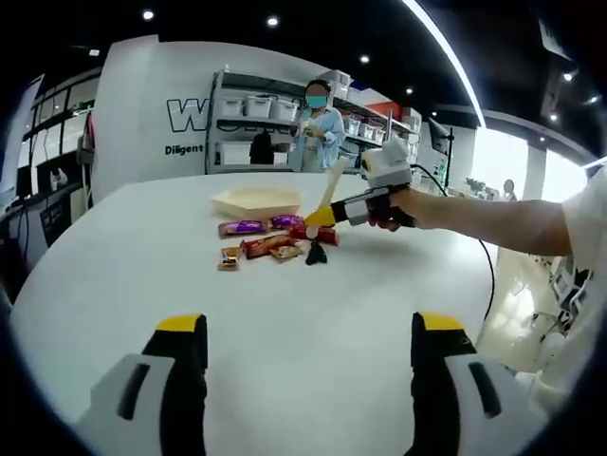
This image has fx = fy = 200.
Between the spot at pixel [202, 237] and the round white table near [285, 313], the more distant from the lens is the spot at pixel [202, 237].
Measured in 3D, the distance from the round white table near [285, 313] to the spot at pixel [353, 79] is 434.9 centimetres.
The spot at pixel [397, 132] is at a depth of 411.1 centimetres.
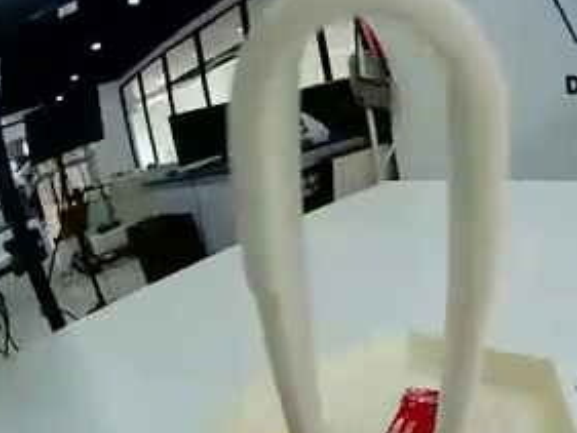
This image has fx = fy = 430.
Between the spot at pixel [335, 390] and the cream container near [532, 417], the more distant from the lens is the spot at pixel [335, 390].
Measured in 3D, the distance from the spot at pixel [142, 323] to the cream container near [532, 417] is 47.0 centimetres.
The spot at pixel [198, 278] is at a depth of 65.4 centimetres.
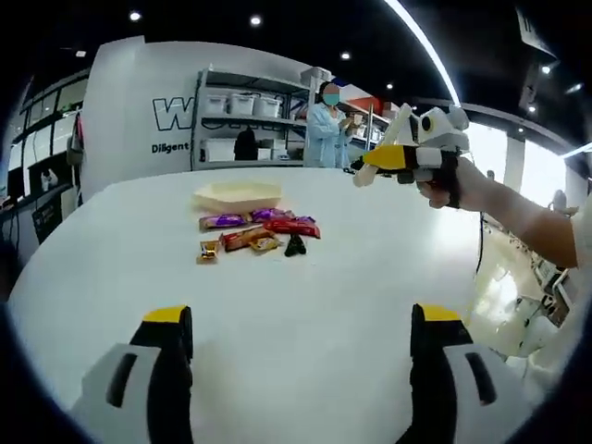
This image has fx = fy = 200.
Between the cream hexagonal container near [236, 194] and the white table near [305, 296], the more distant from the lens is the cream hexagonal container.
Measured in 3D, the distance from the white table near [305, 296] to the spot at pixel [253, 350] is 7.8 centimetres.
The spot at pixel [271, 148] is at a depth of 270.7 centimetres.
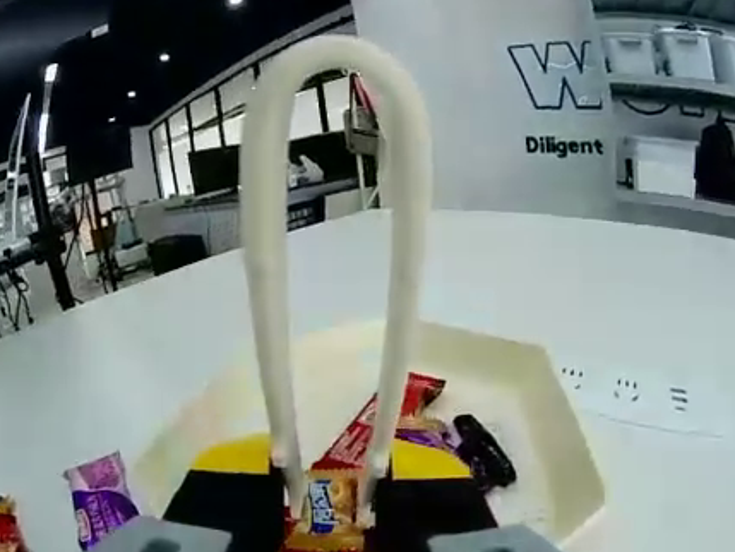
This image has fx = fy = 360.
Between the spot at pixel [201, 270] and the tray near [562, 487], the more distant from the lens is the spot at pixel [201, 270].
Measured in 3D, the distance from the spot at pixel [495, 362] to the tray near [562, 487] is 9.5 centimetres.
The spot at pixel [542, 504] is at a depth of 11.8 centimetres.
